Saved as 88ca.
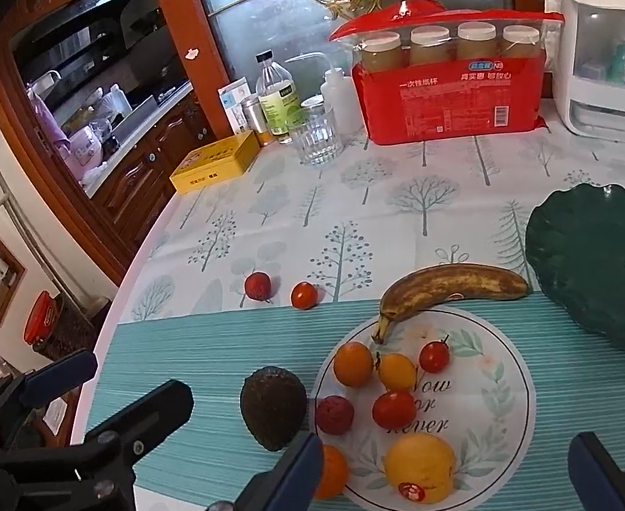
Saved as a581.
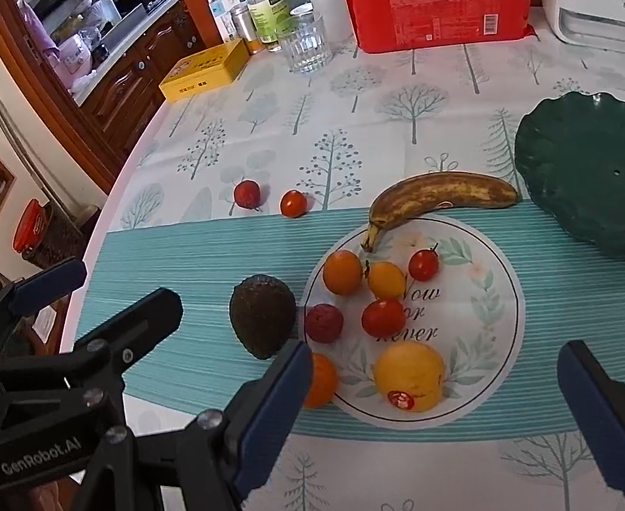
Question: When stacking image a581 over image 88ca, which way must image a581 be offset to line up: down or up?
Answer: down

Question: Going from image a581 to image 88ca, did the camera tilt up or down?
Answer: up

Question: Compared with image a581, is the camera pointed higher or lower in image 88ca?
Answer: higher

